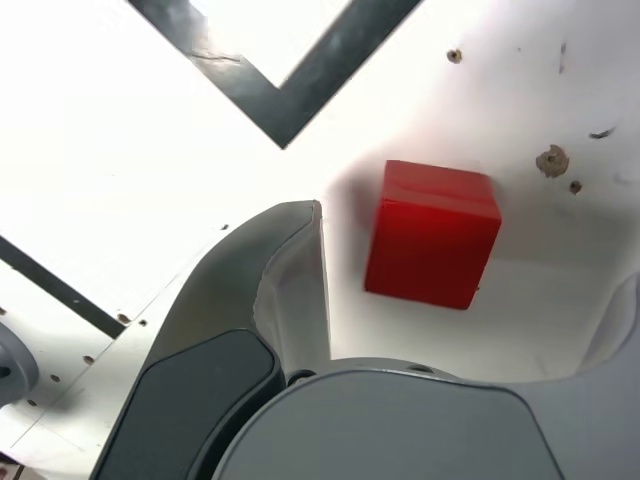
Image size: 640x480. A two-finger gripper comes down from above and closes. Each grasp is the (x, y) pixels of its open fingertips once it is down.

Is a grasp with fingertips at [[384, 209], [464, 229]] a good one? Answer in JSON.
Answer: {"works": false, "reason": "too_narrow"}

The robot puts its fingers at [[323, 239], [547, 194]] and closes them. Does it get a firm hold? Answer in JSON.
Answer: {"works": true}

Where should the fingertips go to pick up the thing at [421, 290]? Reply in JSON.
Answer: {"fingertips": [[349, 204], [502, 235]]}

